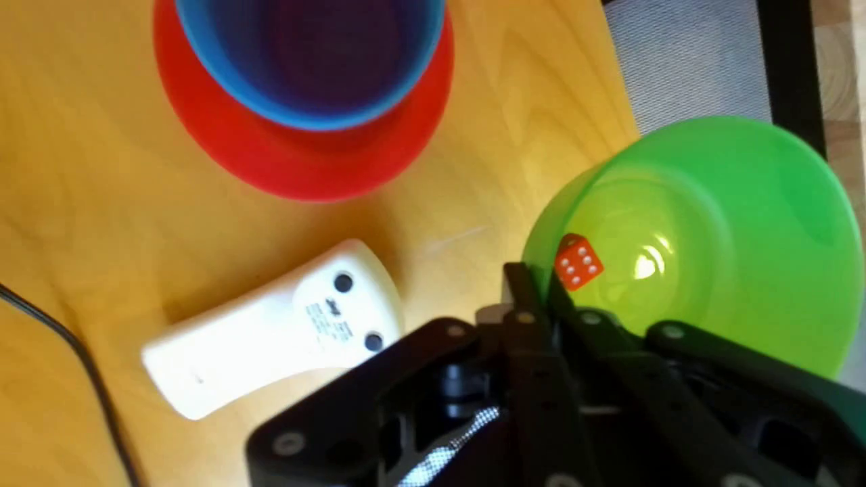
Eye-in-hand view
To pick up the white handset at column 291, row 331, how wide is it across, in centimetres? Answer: 4.9 cm
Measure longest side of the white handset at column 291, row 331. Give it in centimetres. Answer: 13.3 cm
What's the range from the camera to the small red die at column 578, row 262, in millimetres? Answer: 196 mm
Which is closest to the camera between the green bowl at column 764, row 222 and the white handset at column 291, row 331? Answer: The green bowl
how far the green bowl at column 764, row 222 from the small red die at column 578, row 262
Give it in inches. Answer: 2.8 in
